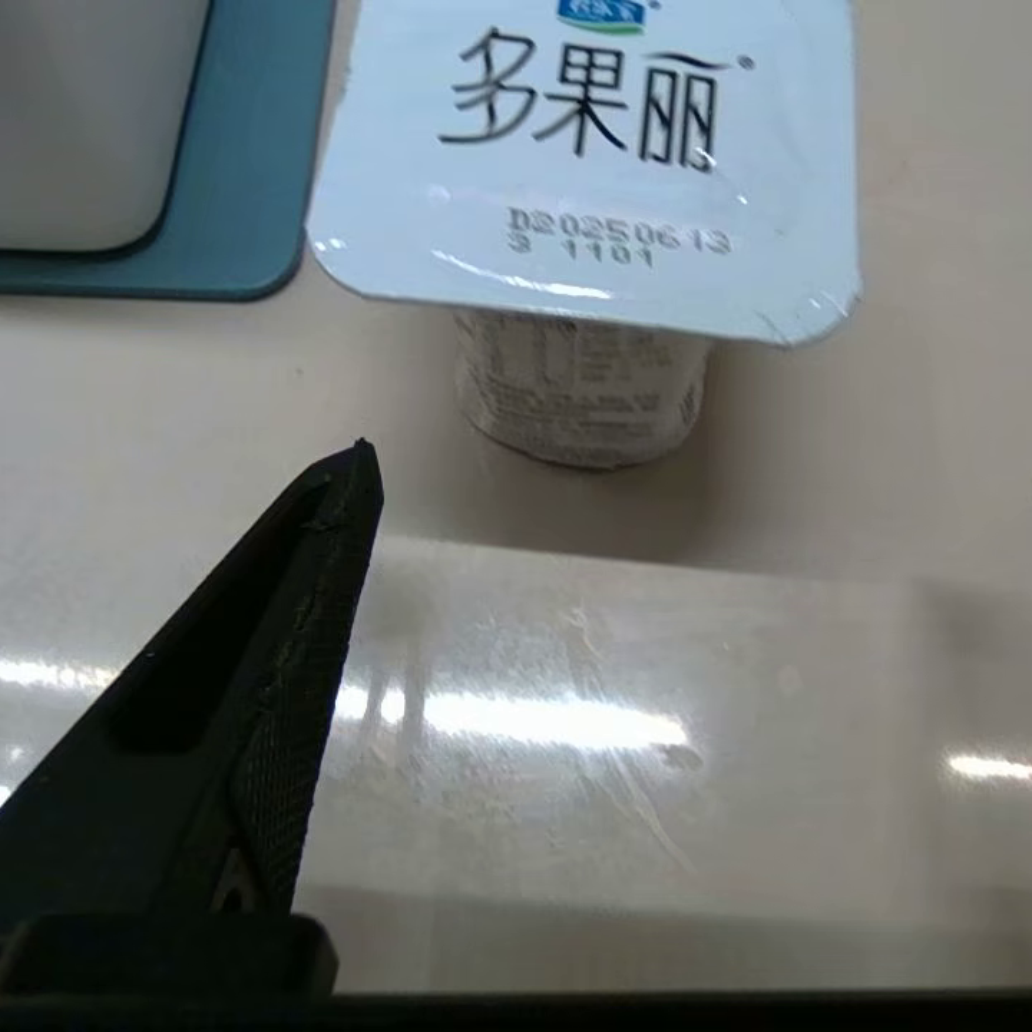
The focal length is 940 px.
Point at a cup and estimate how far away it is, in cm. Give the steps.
Location: (586, 185)
Edge pixels: (308, 234), (857, 234)
Apparent size = 857 - 308 = 549 px
True size ~ 6.8 cm
Distance from the camera = focal length * true size / apparent size = 940 * 6.8 / 549 = 11.6 cm
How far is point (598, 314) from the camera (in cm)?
11.2
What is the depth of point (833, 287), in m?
0.117
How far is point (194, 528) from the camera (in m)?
0.155
